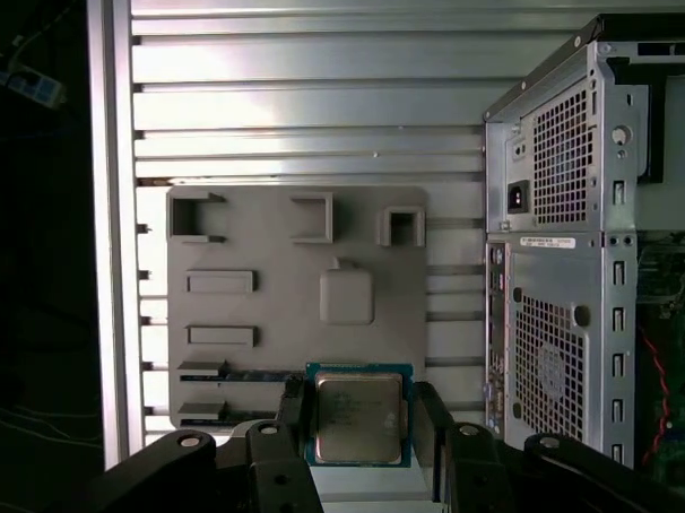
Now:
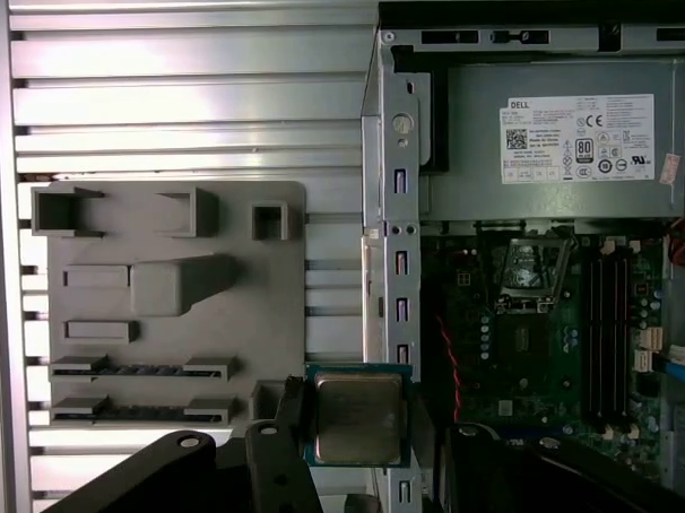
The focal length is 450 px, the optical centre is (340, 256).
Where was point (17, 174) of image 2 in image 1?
[135, 179]
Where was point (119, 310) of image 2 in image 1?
[239, 315]
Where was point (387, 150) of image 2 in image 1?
[605, 161]
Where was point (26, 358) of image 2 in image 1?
[142, 363]
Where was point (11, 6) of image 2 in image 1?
[134, 11]
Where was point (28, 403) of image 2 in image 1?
[144, 408]
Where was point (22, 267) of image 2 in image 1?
[138, 272]
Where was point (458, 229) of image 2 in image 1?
hidden
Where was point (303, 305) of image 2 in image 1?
[424, 311]
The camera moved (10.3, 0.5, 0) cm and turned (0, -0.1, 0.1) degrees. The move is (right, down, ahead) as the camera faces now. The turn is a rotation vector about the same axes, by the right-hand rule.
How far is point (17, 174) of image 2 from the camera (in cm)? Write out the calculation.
Match in image 1: (135, 179)
Lens distortion: small
Without the rotation = (135, 179) rotated by (0, 0.1, -0.1) degrees = (136, 179)
Parallax in x = 136 − 17 = 119 px
Pixels from centre = 136 − 340 = -204 px
Depth = (focal length × move right − pixels from centre × move ahead) ÷ parallax = (450 × 10.3 − (-204) × 0) ÷ 119 = (4635 − 0) ÷ 119 = 4635 ÷ 119 = 38.9 cm
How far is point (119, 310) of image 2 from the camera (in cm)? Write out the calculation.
Match in image 1: (239, 315)
Lens distortion: small
Without the rotation = (239, 315) rotated by (0, 0.1, -0.1) degrees = (240, 315)
Parallax in x = 240 − 119 = 121 px
Pixels from centre = 240 − 340 = -100 px
Depth = (focal length × move right − pixels from centre × move ahead) ÷ parallax = (450 × 10.3 − (-100) × 0) ÷ 121 = (4635 − 0) ÷ 121 = 4635 ÷ 121 = 38.3 cm
